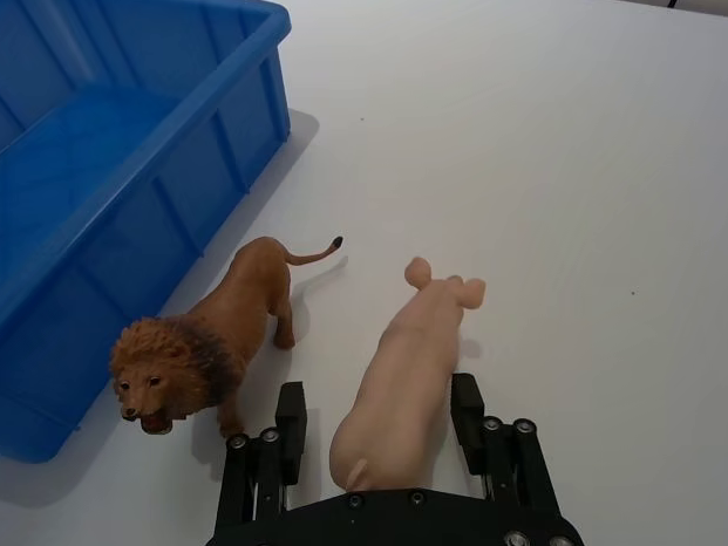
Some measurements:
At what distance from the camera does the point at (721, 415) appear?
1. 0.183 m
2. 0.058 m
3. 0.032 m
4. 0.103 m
1.
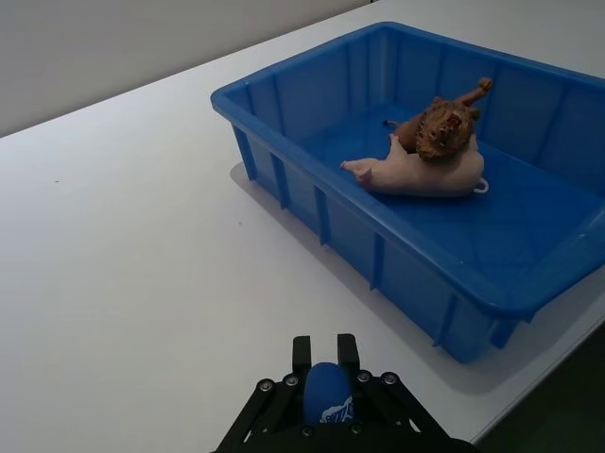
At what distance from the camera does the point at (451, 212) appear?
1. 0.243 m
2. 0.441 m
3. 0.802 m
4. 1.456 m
1.
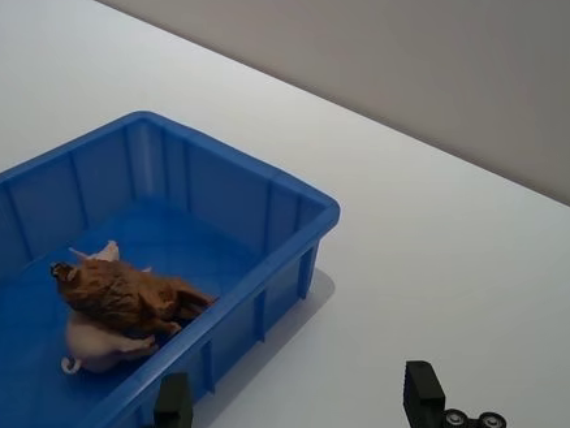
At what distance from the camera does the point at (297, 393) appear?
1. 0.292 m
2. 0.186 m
1.
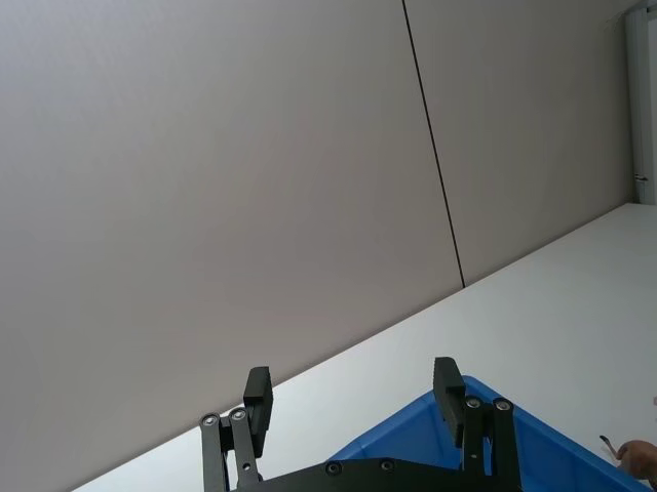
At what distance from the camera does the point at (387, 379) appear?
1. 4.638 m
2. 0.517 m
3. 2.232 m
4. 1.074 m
2.
